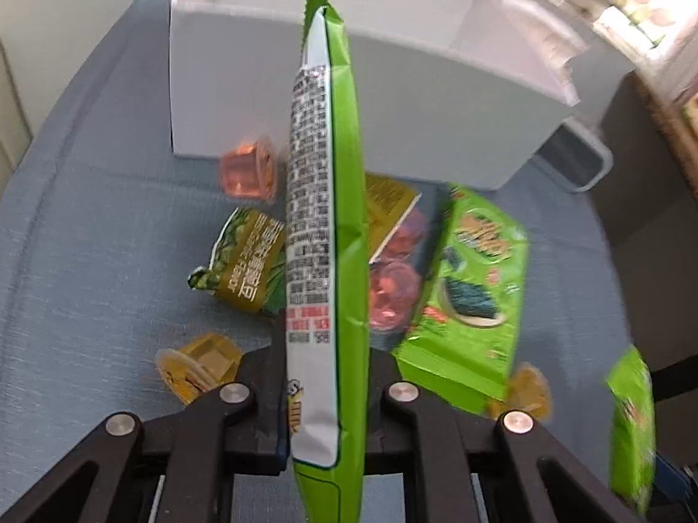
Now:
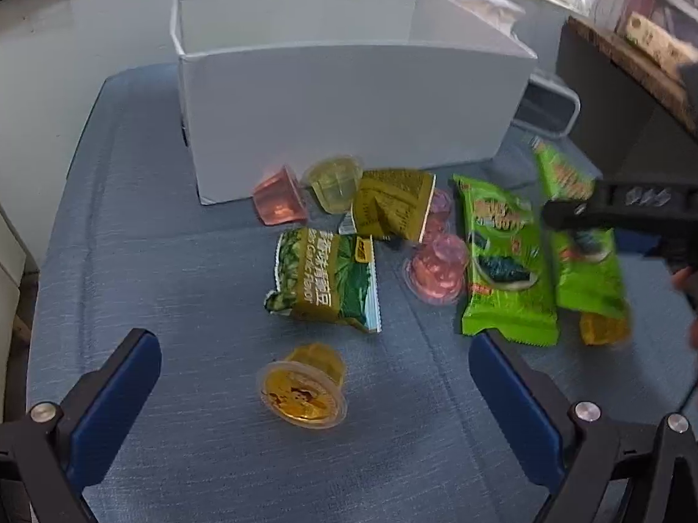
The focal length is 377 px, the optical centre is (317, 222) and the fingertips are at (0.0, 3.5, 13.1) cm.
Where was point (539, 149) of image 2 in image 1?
[549, 196]
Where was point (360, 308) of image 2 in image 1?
[284, 311]
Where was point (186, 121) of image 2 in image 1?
[170, 67]
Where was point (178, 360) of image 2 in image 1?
[96, 305]
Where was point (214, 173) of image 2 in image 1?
[190, 125]
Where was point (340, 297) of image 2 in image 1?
[266, 294]
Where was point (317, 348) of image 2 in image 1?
[226, 343]
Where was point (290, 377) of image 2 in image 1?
[185, 369]
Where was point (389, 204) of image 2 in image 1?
[353, 212]
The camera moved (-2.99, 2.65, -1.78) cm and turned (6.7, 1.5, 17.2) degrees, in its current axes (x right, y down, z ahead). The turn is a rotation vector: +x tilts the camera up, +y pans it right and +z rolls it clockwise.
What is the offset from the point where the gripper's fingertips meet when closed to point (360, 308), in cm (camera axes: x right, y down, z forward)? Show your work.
In image 1: (284, 311)
Lens distortion: small
Corrected for the turn = (284, 311) rotated by (-6.7, -1.5, -17.2) degrees = (308, 366)
Shift in y = 366 - 308 = 58 px
Pixels from centre = 366 - 222 = 144 px
Depth = (focal length * move down - pixels from centre * move ahead) / shift = (377 * 2.65 - 144 * (-1.78)) / 58 = (999.05 - (-256.32)) / 58 = 1255.37 / 58 = 21.6 cm
Right of the camera ~ 2.5 cm
Down from the camera ~ 5.1 cm
Offset = (right, down, depth) - fingertips = (2.5, 5.1, 21.6) - (0.0, 3.5, 13.1) = (2.5, 1.6, 8.5) cm
Between the fingers? no
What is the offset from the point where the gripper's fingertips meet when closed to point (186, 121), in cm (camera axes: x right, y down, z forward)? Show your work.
In image 1: (170, 67)
Lens distortion: too large to triangulate
Depth ~ 21.9 cm
Right of the camera ~ -8.2 cm
Down from the camera ~ -6.3 cm
Offset = (right, down, depth) - fingertips = (-8.2, -6.3, 21.9) - (0.0, 3.5, 13.1) = (-8.2, -9.8, 8.8) cm
Between the fingers? no
